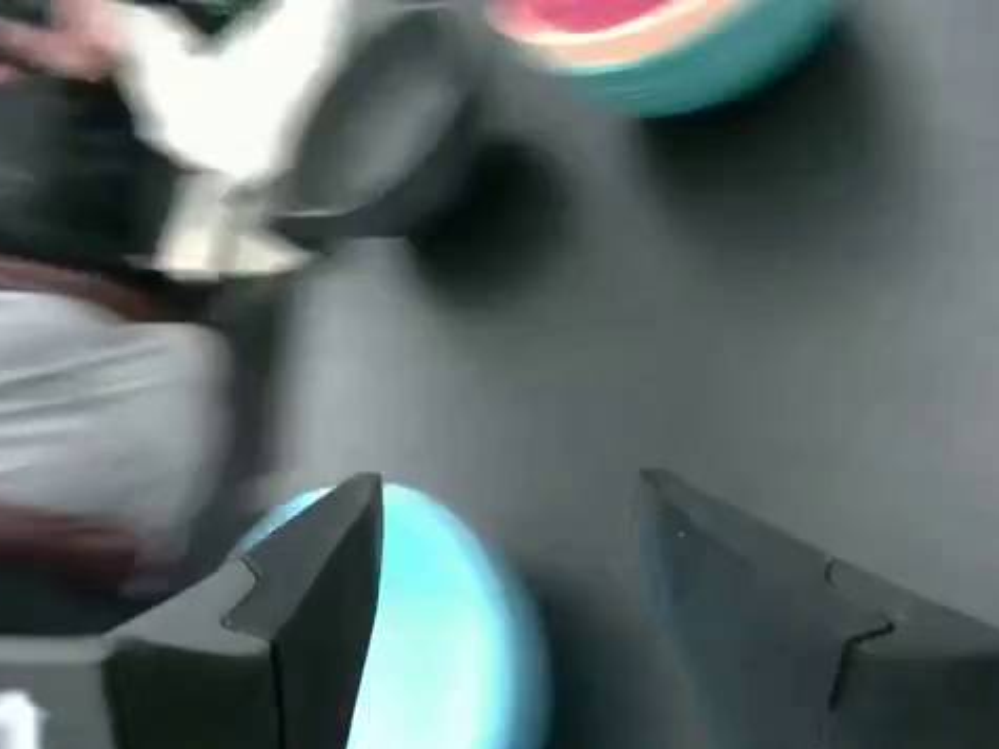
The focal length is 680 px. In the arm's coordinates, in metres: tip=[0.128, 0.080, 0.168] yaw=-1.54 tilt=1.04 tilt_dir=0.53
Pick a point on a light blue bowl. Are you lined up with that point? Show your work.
Light blue bowl: pixel (711, 72)
Where the gripper would land if it went straight down: (805, 631)
Offset right in the picture ≈ 0.029 m, after correcting for the viewing angle (in raw pixels, the point is left of the landing spot)
Offset up in the picture ≈ 0.215 m
Picture right, in the arm's axes = (cos(yaw), sin(yaw)) = (cos(-1.54), sin(-1.54)) = (0.031, -1.000)
Picture up, in the arm's axes = (-sin(yaw), cos(yaw)) = (1.000, 0.031)
Move = offset right × picture right + offset up × picture up = 0.029 × (0.031, -1.000) + 0.215 × (1.000, 0.031) = (0.216, -0.022) m
New position = tip + move = (0.128, 0.080) + (0.216, -0.022) = (0.344, 0.058) m
Length of the move = √(0.216² + (-0.022)²) = 0.217 m
Lined up (within 0.02 m)? 0.217 ≥ 0.02, so no
